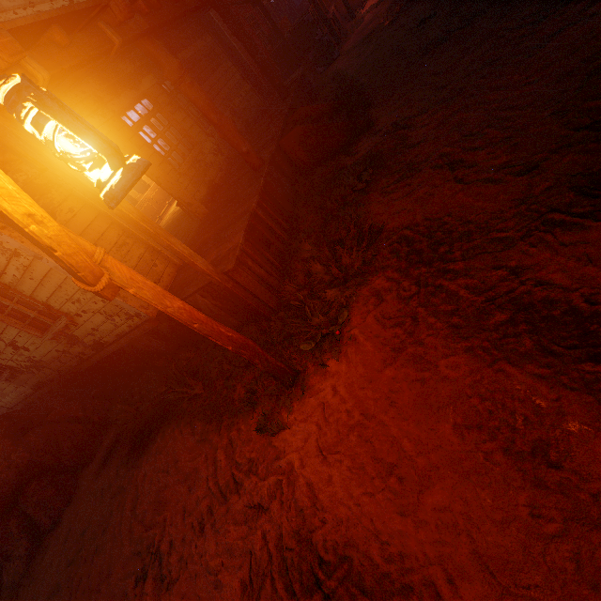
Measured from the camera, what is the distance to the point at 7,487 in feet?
17.4

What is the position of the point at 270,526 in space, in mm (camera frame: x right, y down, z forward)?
(-260, 1983, 2639)

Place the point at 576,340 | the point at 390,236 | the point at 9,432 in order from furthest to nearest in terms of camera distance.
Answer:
the point at 9,432, the point at 390,236, the point at 576,340

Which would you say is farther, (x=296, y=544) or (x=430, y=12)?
(x=430, y=12)

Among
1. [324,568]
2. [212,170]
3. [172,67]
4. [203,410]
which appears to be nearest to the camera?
[324,568]

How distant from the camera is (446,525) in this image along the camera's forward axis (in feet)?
6.10

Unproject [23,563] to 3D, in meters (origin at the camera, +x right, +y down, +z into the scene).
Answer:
(-4.83, 4.60, 5.25)

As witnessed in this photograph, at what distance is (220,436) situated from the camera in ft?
12.3

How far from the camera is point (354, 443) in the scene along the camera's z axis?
8.34 feet

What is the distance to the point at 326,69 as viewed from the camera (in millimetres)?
12211

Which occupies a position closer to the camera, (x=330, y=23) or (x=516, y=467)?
(x=516, y=467)

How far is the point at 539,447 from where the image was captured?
1.78 m

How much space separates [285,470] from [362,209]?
11.7 ft

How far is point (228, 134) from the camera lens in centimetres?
539

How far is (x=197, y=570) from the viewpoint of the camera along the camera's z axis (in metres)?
2.88

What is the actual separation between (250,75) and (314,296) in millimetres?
12238

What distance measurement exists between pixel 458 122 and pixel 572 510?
176 inches

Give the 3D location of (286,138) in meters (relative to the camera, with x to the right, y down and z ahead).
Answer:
(-0.29, -3.40, 6.30)

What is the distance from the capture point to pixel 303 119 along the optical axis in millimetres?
7043

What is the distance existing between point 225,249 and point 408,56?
644cm

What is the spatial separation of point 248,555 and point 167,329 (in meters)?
3.57

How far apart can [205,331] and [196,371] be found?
267cm

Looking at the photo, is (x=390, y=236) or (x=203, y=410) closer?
(x=390, y=236)
